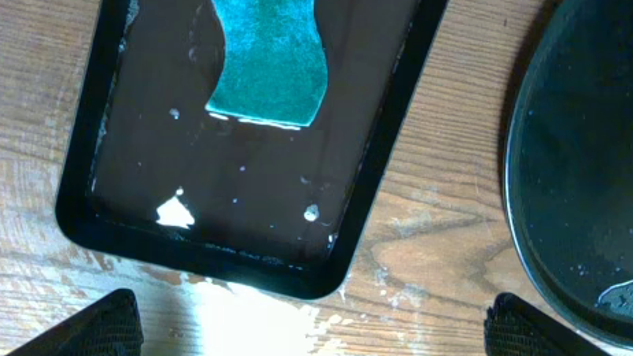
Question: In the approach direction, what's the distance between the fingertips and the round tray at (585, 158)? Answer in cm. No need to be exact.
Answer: 23

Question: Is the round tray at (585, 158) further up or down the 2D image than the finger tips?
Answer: up

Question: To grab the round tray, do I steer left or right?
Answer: right

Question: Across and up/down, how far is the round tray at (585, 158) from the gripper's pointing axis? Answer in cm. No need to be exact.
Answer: right by 20 and down by 7

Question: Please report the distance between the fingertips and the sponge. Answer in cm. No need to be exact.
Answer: 21

